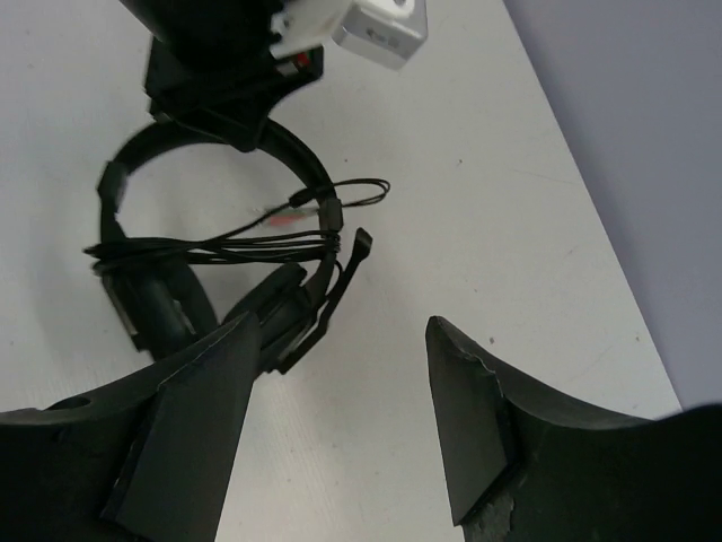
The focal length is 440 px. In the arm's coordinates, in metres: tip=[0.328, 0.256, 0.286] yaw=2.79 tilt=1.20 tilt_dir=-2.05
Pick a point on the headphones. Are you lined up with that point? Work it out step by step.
Headphones: at (159, 298)
Going straight down, the gripper lands at: (277, 367)
Error right in the image: about -0.074 m
Error up in the image: about 0.034 m
Image right, in the arm's axes = (cos(yaw), sin(yaw)) = (cos(2.79), sin(2.79)) = (-0.939, 0.344)
Image up, in the arm's axes = (-sin(yaw), cos(yaw)) = (-0.344, -0.939)
Move = error right * image right + error up * image up = -0.074 * (-0.939, 0.344) + 0.034 * (-0.344, -0.939) = (0.058, -0.057) m
New position = tip + move = (0.328, 0.256) + (0.058, -0.057) = (0.386, 0.199) m
Length of the move = sqrt(0.058^2 + (-0.057)^2) = 0.081 m
Lined up (within 0.02 m)? 0.081 >= 0.02, so no
